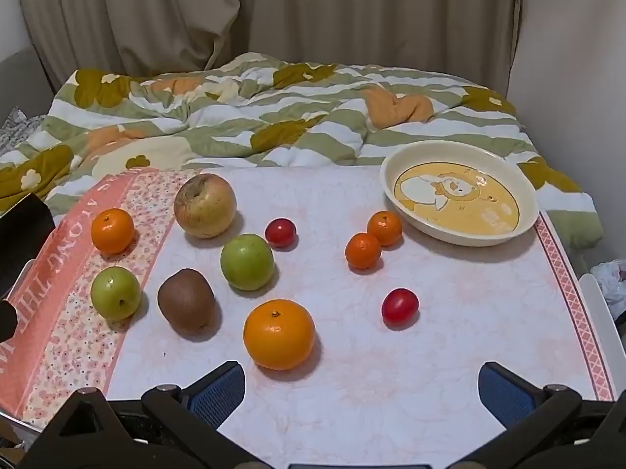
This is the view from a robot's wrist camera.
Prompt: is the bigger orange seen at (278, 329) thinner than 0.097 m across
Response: Yes

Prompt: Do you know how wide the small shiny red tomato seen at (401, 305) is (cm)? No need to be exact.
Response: 4 cm

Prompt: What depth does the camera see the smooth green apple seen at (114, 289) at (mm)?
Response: 293 mm

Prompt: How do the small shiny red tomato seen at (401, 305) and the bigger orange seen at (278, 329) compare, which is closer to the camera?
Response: The bigger orange

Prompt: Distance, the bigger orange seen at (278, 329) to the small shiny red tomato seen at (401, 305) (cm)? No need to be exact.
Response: 11 cm

